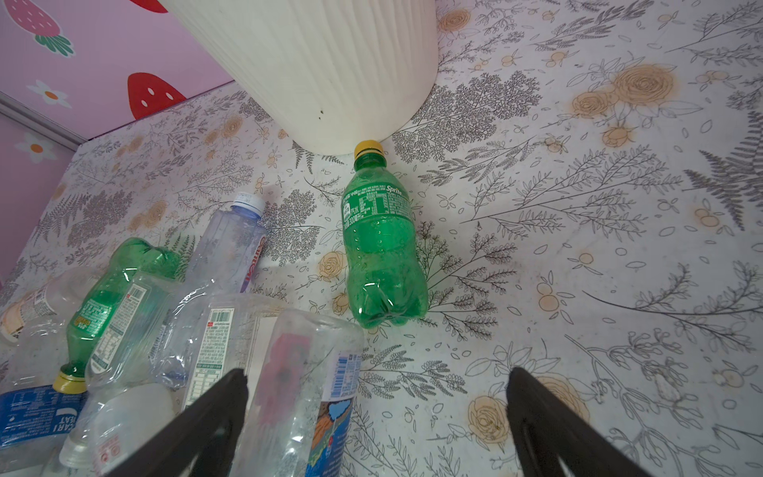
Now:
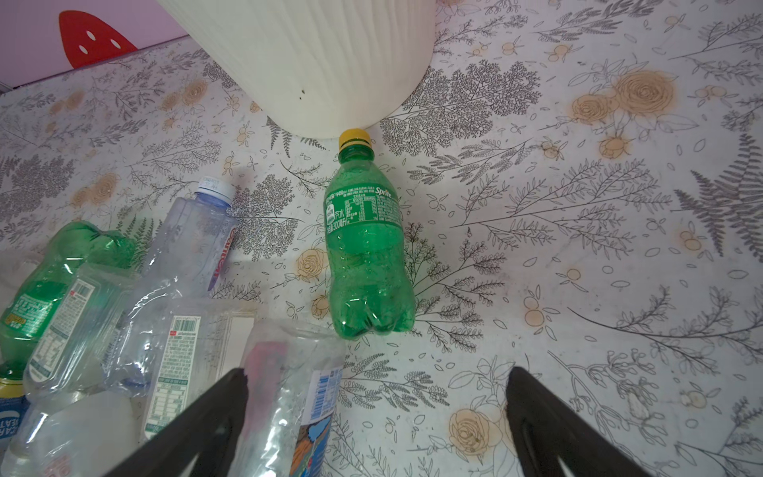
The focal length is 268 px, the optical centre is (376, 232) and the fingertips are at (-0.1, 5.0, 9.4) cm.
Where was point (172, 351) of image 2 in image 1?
[209, 340]
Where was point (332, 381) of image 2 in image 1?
[351, 364]
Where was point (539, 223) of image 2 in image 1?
[548, 213]
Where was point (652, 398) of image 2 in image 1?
[681, 378]
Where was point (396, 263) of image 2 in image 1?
[408, 253]
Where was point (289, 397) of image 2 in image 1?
[310, 376]
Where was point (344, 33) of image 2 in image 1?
[354, 58]
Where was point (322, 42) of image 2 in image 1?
[336, 67]
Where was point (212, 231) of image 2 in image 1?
[244, 243]
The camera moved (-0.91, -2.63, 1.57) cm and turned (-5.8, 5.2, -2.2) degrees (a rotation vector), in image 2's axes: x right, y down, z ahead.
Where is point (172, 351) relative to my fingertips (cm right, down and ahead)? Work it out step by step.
In image 1: (209, 340)
Lens distortion: small
With the camera's turn undone = (209, 340) rotated by (5.8, -5.2, 2.2) degrees = (176, 308)
Parallax in y = 308 - 351 = -43 px
Pixels from centre = 308 - 232 = 76 px
Depth = (focal length * move down - pixels from centre * move ahead) / parallax = (268 * (-2.63) - 76 * 1.57) / (-43) = (-704.84 - 119.32) / (-43) = -824.16 / (-43) = 19.2 cm
Right of the camera ≈ -14.7 cm
Down from the camera ≈ 8.0 cm
Offset = (right, down, depth) - fingertips = (-14.7, 8.0, 19.2) - (-0.1, 5.0, 9.4) = (-14.6, 3.0, 9.8) cm
Between the fingers? no
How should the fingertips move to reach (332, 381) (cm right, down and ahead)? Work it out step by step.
In image 1: (351, 364)
Lens distortion: small
With the camera's turn undone = (351, 364) rotated by (5.8, -5.2, 2.2) degrees = (323, 332)
Parallax in y = 332 - 381 = -49 px
Pixels from centre = 332 - 232 = 100 px
Depth = (focal length * move down - pixels from centre * move ahead) / parallax = (268 * (-2.63) - 100 * 1.57) / (-49) = (-704.84 - 157) / (-49) = -861.84 / (-49) = 17.6 cm
Right of the camera ≈ -2.9 cm
Down from the camera ≈ 9.1 cm
Offset = (right, down, depth) - fingertips = (-2.9, 9.1, 17.6) - (-0.1, 5.0, 9.4) = (-2.8, 4.1, 8.2) cm
Between the fingers? no
